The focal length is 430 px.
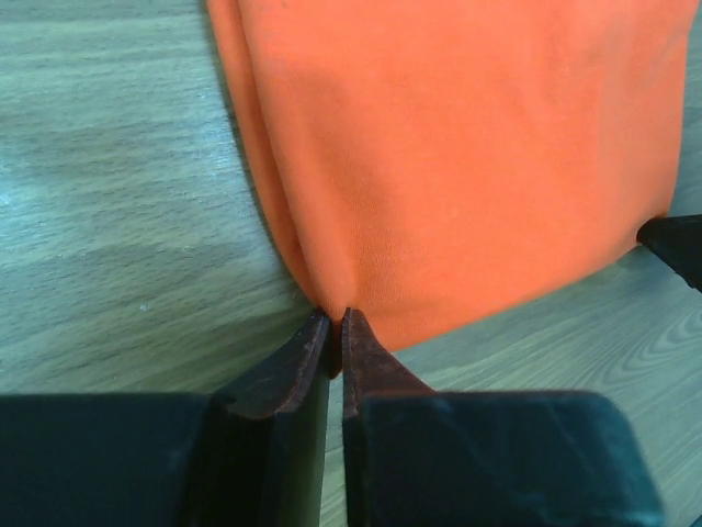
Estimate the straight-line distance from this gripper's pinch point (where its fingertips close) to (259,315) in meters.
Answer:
0.027

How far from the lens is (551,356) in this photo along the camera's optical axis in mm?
218

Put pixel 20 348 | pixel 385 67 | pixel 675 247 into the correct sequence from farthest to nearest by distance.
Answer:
pixel 675 247, pixel 385 67, pixel 20 348

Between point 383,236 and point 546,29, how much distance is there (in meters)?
0.110

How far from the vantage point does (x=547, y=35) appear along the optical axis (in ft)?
0.564

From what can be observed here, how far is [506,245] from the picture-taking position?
18.1 cm

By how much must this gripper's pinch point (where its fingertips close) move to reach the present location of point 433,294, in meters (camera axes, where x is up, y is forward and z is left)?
(0.007, 0.015, -0.036)

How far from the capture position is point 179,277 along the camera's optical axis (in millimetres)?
126

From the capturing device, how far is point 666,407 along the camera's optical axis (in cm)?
29.0

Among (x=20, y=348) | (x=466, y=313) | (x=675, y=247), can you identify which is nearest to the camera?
(x=20, y=348)

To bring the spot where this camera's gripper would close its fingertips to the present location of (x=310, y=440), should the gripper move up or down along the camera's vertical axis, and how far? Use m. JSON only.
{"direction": "down", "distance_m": 0.019}

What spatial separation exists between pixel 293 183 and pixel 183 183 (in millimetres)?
32

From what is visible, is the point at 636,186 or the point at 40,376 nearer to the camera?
the point at 40,376

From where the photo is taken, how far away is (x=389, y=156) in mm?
149

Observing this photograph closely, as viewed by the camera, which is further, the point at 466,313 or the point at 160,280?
the point at 466,313

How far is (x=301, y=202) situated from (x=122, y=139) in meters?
0.052

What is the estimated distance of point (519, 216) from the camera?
183 millimetres

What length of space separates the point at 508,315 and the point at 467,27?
0.121 metres

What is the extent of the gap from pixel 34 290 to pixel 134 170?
0.040 metres

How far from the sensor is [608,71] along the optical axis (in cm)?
19.3

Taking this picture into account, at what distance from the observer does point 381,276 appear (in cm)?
15.3

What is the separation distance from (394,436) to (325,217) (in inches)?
4.43

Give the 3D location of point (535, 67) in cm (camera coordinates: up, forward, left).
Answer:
(8.2, 17.3, -7.4)

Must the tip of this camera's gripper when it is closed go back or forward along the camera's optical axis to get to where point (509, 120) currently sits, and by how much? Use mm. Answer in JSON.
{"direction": "forward", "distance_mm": 23}

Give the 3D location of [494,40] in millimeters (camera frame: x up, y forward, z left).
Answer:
(86, 160, -53)

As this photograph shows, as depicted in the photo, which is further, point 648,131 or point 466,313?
point 648,131

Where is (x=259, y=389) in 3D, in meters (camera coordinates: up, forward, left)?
(-0.022, 0.080, 0.018)
